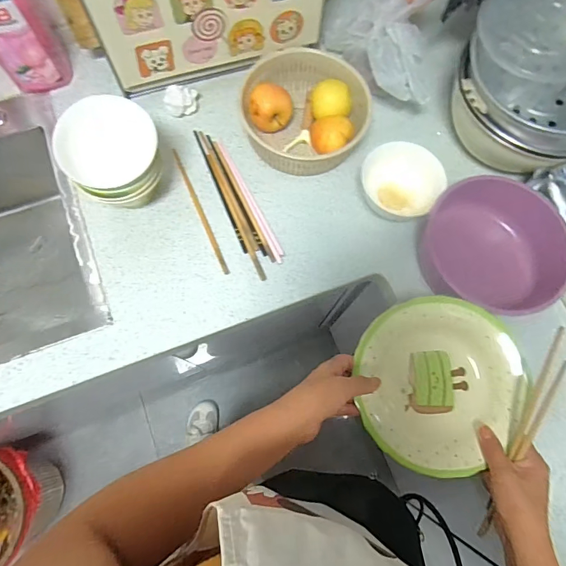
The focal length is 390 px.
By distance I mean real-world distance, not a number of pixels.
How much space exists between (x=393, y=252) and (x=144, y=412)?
3.467ft

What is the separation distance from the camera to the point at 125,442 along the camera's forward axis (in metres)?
1.30

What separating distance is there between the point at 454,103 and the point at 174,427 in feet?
4.03

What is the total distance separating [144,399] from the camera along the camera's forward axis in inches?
51.39

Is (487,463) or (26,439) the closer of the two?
(487,463)

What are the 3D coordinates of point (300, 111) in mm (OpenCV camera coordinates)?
(30, -300, 683)

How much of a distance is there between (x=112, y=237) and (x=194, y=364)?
0.84 m

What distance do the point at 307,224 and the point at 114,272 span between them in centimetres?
30.8

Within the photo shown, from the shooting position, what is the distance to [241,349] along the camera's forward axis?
1424 mm

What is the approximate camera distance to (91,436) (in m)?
1.29

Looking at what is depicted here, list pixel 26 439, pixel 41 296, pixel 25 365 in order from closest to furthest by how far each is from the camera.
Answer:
pixel 25 365, pixel 41 296, pixel 26 439

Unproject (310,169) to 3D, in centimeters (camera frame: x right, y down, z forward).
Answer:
(4.3, -18.0, 61.9)

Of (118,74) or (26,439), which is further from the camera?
(26,439)

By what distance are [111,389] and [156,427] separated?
7.98 inches

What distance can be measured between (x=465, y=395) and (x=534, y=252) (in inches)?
10.63

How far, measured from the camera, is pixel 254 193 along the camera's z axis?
2.093 ft

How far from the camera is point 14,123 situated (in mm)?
782

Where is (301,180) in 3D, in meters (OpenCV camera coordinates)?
(0.032, -0.173, 0.656)

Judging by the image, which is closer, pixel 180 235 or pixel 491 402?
pixel 491 402

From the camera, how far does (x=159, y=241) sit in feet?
2.00

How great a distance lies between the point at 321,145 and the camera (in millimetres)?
609

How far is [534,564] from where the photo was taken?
0.38 metres

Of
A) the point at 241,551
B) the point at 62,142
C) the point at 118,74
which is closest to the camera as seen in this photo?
the point at 241,551
